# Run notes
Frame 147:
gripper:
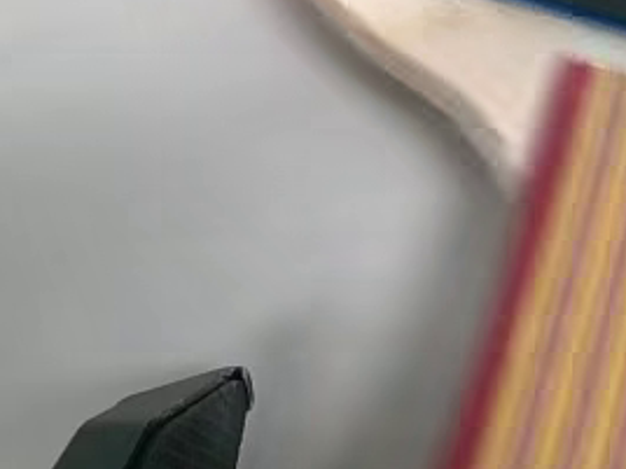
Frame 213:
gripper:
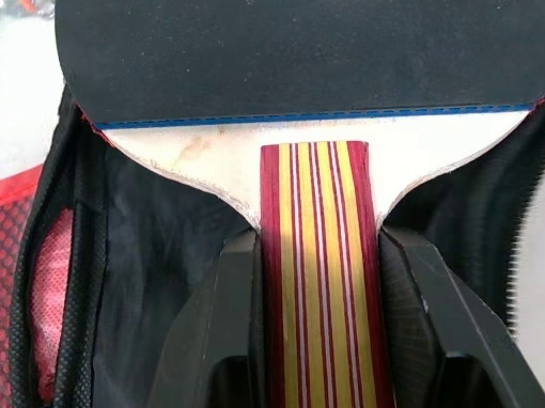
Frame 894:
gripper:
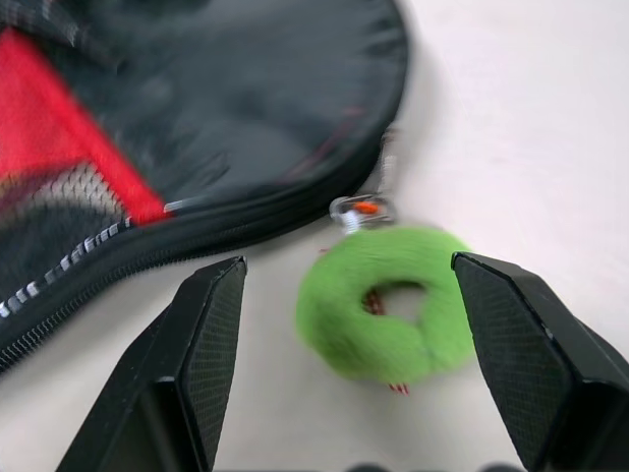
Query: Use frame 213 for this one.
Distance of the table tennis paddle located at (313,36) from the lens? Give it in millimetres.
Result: 112 mm
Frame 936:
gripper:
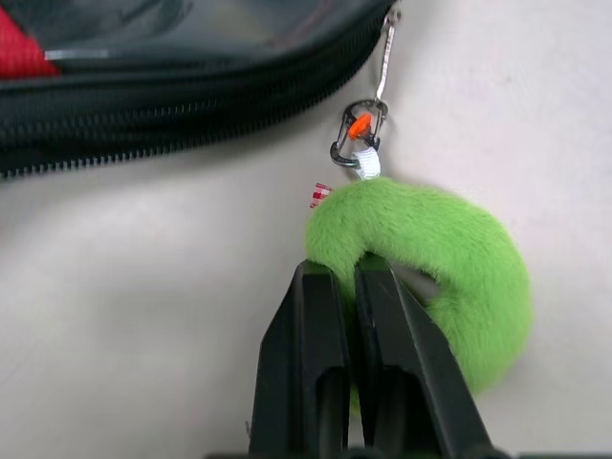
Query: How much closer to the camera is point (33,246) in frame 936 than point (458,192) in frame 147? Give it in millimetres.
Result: 26 mm
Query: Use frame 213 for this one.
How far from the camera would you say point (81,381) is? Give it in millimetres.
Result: 135 mm
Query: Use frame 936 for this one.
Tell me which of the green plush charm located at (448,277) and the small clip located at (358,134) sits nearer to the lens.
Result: the green plush charm
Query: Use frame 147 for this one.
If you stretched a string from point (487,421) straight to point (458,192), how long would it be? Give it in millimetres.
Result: 42 mm
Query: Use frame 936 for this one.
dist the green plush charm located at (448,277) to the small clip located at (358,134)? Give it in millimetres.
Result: 48 mm
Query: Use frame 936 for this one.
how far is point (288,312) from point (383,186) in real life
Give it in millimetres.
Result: 39 mm
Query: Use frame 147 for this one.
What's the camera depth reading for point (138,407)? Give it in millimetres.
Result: 86 mm
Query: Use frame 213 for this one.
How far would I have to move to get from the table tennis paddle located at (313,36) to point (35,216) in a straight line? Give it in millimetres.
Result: 114 mm
